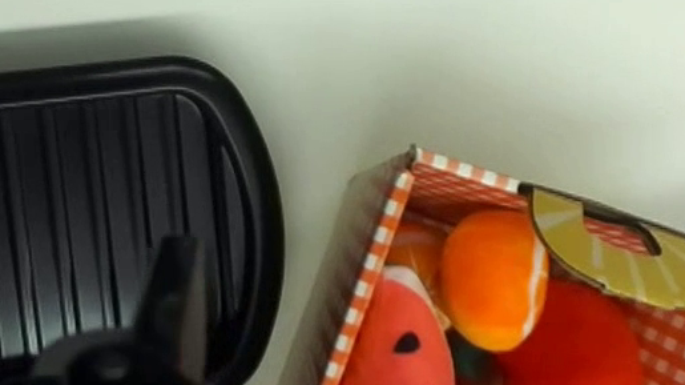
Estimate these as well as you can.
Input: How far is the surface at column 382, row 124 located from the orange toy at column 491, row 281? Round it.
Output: 0.10 meters
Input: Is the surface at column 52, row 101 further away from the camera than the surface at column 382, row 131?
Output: no
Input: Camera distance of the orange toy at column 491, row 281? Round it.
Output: 0.39 meters
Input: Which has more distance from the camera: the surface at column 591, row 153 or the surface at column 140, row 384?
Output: the surface at column 591, row 153
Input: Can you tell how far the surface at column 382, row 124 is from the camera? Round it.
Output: 0.46 meters
